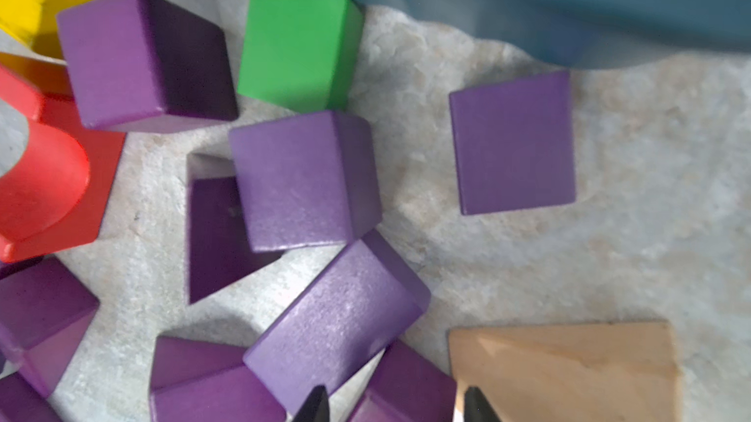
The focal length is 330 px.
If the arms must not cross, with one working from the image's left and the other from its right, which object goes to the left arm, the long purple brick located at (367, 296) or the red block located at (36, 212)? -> the red block
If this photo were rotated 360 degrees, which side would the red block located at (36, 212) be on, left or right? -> left
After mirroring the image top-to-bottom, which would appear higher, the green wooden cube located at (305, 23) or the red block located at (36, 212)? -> the red block
